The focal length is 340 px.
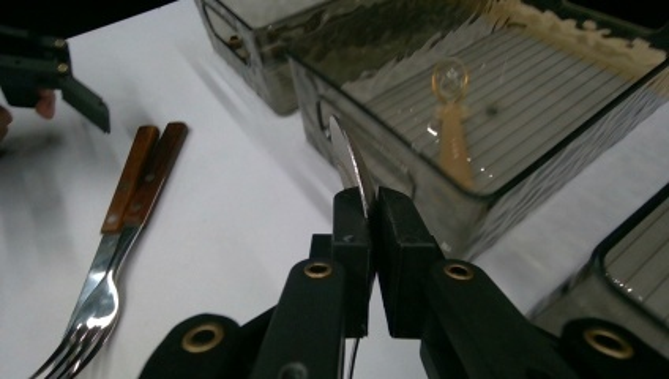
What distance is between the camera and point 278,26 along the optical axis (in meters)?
0.233

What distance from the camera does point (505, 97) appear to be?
27.5 cm

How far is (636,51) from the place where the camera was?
272 millimetres

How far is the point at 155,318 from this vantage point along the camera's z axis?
19.3cm

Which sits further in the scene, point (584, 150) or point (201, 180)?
point (201, 180)

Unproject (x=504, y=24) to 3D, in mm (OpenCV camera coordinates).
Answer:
(169, -164, 339)

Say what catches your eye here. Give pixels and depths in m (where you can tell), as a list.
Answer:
- knife (349, 165)
- pale plastic utensil (452, 130): 0.252 m

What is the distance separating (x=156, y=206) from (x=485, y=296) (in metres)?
0.237

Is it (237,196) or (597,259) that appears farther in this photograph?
(237,196)

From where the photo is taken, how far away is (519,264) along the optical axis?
19.0 centimetres

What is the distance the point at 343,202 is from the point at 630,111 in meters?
0.194

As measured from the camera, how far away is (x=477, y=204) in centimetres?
13.3

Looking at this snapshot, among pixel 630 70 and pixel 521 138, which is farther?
pixel 630 70

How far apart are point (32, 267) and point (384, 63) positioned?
295 mm

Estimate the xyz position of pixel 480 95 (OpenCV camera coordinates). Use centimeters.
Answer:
(11.9, -7.7, 27.9)

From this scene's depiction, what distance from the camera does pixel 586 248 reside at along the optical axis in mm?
192

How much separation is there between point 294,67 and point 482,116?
15.1cm

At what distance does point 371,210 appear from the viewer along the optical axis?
0.094m
